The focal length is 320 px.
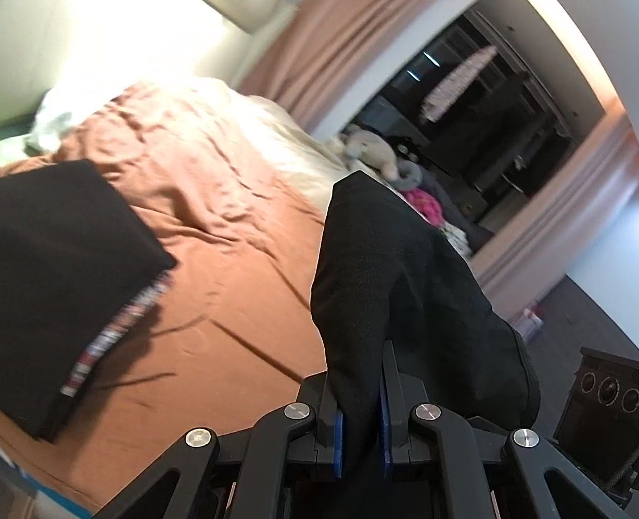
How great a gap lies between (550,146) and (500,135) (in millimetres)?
446

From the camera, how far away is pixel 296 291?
2.346 ft

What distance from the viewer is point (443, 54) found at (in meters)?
2.056

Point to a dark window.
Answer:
(502, 113)

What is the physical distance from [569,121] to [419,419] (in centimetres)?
294.9

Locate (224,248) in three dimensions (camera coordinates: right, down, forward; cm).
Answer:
(-19.6, -2.3, 63.6)

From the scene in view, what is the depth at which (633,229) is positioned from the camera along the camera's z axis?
153.5 centimetres

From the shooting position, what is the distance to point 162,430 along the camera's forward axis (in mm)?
283

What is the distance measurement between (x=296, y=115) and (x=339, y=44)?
0.456m

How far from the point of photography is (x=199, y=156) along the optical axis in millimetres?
618

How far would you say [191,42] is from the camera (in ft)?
2.804

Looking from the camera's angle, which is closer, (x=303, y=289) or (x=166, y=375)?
(x=166, y=375)

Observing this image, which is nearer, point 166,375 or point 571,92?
point 166,375

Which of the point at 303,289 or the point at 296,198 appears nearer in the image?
the point at 303,289

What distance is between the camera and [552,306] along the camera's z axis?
1.890m

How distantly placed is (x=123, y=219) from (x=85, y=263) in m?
0.096

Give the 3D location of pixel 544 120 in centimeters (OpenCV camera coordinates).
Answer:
(160.3, -103.8, 174.5)

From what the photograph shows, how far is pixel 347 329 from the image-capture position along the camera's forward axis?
3.85 inches
